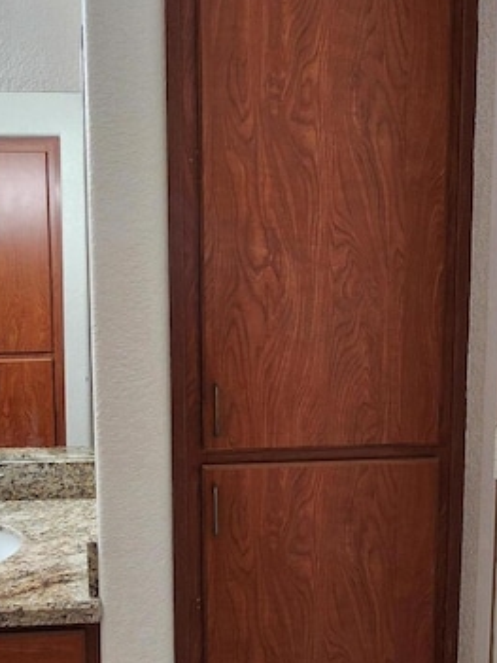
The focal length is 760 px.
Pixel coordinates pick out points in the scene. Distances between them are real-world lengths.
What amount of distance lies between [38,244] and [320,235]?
704mm

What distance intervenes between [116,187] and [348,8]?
0.63m

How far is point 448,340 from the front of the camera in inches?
63.3

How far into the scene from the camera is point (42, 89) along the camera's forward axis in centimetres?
181

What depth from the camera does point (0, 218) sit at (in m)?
1.81

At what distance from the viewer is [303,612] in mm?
1616

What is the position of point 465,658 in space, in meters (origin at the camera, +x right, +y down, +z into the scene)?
(0.46, 0.70, 1.62)

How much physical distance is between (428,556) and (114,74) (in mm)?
1168

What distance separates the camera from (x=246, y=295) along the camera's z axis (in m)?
1.55

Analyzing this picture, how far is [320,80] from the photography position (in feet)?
5.05

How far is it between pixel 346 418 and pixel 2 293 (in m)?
0.88

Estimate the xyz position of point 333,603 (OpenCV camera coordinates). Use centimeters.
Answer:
(18, 59, 162)

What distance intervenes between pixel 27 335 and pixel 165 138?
2.37 feet

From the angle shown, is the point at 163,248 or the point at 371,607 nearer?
the point at 163,248

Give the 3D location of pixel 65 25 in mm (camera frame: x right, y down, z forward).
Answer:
(-436, -718, 1800)

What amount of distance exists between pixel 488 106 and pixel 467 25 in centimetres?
19

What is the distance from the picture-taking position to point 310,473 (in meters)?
1.60

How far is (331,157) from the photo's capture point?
1.55m

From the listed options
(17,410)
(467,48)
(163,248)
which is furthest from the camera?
(17,410)

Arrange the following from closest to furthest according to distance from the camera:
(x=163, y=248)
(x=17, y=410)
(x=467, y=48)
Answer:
(x=163, y=248), (x=467, y=48), (x=17, y=410)

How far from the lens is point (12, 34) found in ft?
5.87

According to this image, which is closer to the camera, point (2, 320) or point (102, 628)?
point (102, 628)
